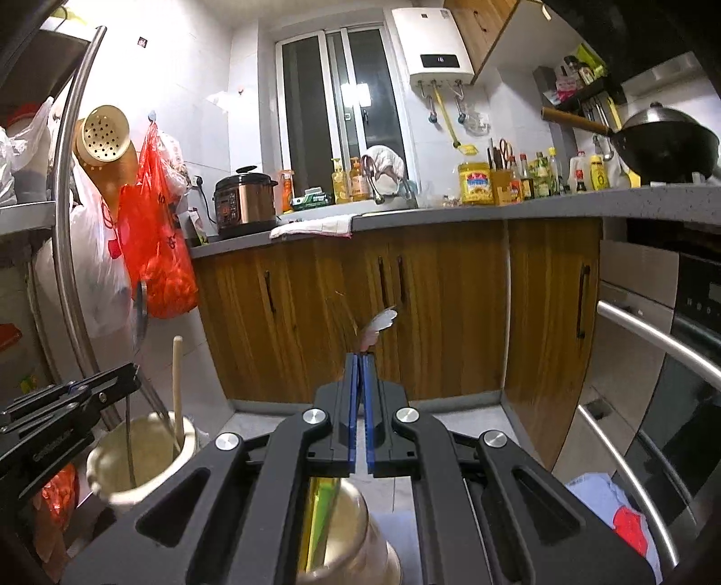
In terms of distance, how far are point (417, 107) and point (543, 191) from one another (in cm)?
80.2

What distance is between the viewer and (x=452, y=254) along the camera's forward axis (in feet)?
2.83

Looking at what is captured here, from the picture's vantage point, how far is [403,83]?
3.971 ft

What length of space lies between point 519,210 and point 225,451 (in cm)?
80.4

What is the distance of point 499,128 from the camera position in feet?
3.65

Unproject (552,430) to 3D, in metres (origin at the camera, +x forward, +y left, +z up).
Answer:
(0.524, -0.509, -0.354)

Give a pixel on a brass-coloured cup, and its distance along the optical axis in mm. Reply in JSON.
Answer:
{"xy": [361, 531], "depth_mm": 94}

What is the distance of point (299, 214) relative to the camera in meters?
1.44

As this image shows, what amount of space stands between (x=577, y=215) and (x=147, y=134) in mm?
1304

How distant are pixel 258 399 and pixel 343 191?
1.12m

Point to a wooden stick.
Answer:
(177,392)

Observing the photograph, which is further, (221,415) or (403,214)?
(221,415)

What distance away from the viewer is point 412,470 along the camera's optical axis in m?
0.07

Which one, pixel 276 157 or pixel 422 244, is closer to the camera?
pixel 422 244

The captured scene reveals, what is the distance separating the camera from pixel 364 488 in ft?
2.38

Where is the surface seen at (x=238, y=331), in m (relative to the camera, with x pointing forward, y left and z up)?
(1.036, 0.476, -0.148)

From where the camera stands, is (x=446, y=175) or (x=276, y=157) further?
(x=276, y=157)

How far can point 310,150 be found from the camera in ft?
4.93

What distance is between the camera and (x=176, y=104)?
81.5cm
